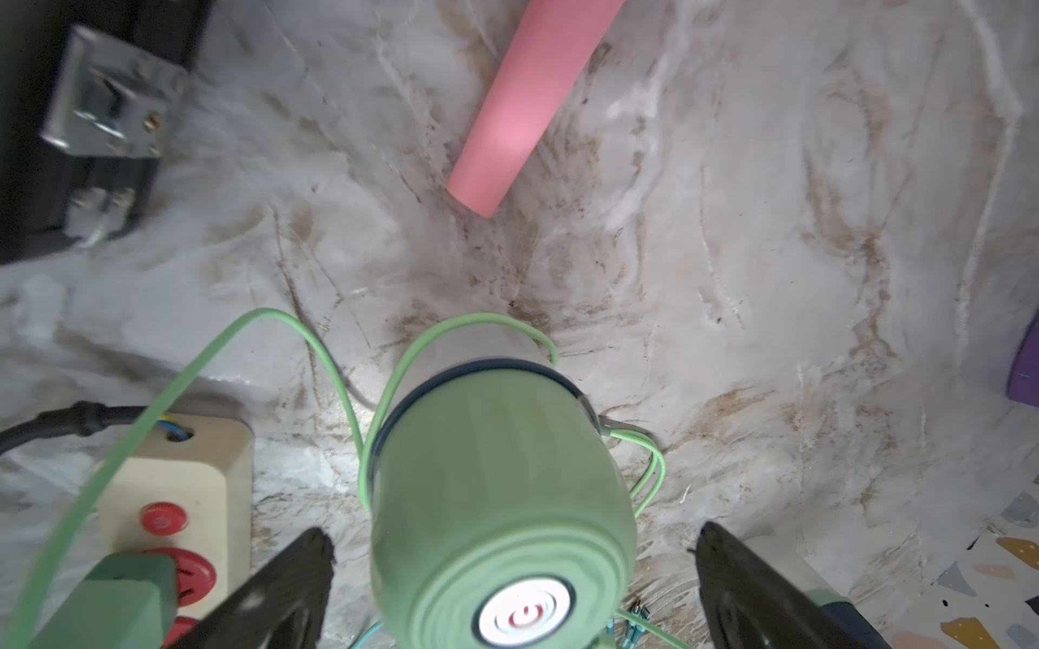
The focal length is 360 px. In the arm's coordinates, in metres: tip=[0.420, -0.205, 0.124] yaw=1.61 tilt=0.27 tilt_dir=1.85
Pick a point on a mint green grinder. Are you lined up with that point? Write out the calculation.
Mint green grinder: pixel (501, 493)
Going straight down, the gripper lands at: (513, 543)
Gap right in the image ~ -0.002 m
Gap up in the image ~ 0.015 m
Image right, in the arm's axes = (cos(yaw), sin(yaw)) = (cos(1.61), sin(1.61)) = (-0.039, 0.999)
Image up, in the arm's axes = (-sin(yaw), cos(yaw)) = (-0.999, -0.039)
Move = gap right * image right + gap up * image up = -0.002 * (-0.039, 0.999) + 0.015 * (-0.999, -0.039) = (-0.015, -0.003) m
Goal = tip + move = (0.420, -0.205) + (-0.015, -0.003) = (0.405, -0.208) m
Distance to move = sqrt((-0.015)**2 + (-0.003)**2) = 0.015 m
Lined up (within 0.02 m)? 0.015 < 0.02, so yes
